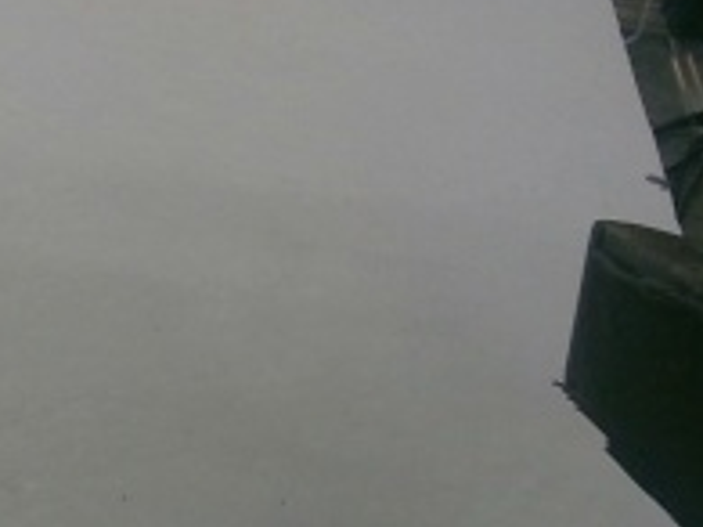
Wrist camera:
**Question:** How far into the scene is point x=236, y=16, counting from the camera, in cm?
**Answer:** It's about 21.7 cm away.

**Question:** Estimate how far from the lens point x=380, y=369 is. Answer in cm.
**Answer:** 16.0 cm from the camera.

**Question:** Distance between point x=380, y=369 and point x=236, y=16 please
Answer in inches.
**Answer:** About 4.4 in.

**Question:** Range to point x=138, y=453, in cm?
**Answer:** Approximately 13.9 cm.

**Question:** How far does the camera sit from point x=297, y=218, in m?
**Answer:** About 0.179 m.

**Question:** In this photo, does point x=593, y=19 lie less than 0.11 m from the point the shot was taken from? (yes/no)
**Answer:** No

